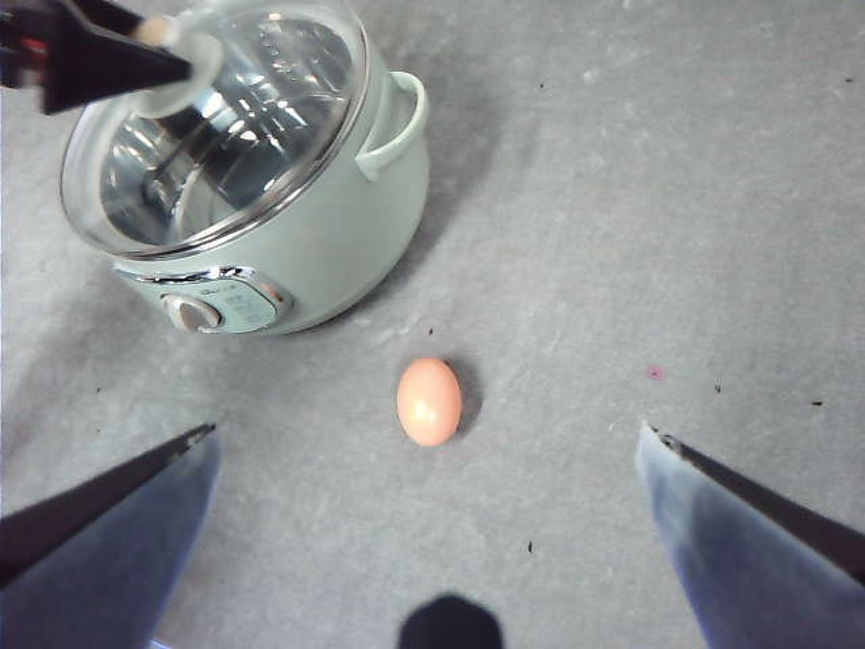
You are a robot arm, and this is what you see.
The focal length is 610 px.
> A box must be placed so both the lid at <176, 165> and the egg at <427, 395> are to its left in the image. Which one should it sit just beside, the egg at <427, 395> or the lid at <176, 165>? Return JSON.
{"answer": "the egg"}
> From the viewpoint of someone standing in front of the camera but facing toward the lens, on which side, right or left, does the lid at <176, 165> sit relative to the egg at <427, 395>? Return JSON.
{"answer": "right"}
